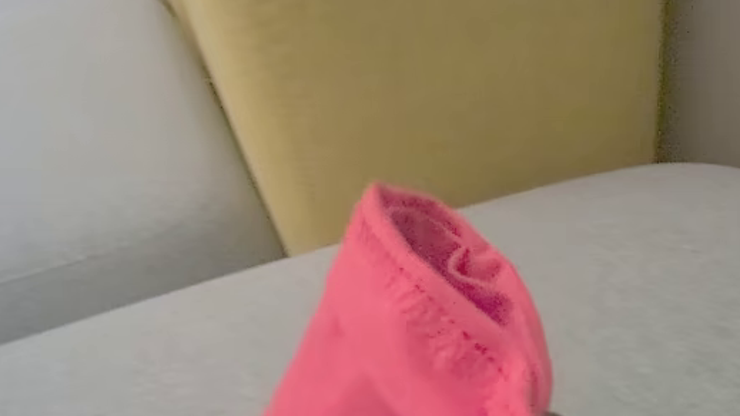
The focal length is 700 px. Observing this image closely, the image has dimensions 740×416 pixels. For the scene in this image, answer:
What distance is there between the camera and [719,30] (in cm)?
50.6

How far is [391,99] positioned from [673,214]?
0.205 m

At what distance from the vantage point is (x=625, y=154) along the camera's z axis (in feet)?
1.835

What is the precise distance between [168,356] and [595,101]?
35.9 cm

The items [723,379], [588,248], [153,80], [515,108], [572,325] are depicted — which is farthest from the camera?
[153,80]

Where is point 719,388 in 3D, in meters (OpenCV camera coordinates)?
(0.127, 0.063, 0.234)

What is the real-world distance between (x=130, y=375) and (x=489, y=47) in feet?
1.018

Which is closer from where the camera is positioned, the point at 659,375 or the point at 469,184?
the point at 659,375

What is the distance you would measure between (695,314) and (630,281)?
0.038 meters

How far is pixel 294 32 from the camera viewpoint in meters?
0.473

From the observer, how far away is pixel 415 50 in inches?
19.05

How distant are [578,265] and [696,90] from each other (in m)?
0.281

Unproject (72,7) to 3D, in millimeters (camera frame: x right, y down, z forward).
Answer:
(-458, -301, 1298)

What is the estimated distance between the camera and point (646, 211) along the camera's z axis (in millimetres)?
377

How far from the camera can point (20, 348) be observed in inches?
14.67

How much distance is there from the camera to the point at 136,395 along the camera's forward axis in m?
0.299

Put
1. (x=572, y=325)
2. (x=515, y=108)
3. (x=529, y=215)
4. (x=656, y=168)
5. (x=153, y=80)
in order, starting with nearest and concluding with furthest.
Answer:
(x=572, y=325)
(x=529, y=215)
(x=656, y=168)
(x=515, y=108)
(x=153, y=80)

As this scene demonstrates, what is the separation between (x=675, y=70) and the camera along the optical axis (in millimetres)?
558

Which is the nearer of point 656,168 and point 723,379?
point 723,379

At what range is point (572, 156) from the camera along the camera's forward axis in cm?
54.3

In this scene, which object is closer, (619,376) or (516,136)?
(619,376)

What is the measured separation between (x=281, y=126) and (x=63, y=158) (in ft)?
0.808

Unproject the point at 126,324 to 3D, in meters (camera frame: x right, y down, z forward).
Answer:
(-0.119, 0.058, 0.368)
